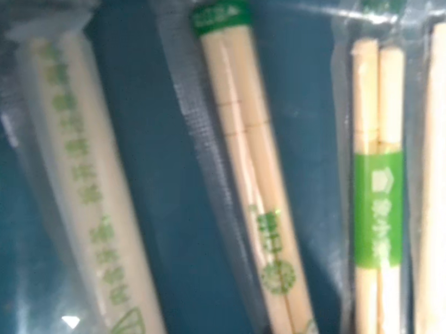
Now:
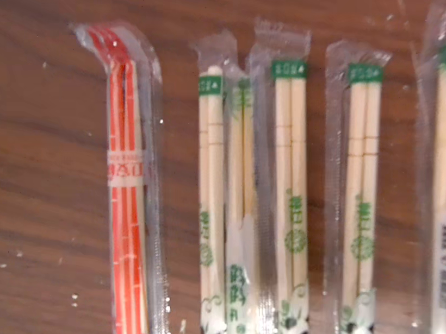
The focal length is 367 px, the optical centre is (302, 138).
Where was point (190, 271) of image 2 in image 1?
out of view
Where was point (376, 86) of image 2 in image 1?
moved
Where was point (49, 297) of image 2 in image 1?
out of view
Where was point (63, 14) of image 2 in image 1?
out of view
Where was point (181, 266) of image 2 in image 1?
out of view
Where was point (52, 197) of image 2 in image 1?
out of view
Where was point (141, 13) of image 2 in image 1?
out of view
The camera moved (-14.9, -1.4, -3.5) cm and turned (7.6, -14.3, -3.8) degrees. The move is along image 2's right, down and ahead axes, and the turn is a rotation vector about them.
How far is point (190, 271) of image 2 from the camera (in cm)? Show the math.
In image 1: out of view, so can't triangulate
Depth ≈ 13.2 cm
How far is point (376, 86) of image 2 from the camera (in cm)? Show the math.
In image 1: it moved, so can't triangulate
Depth ≈ 12.3 cm
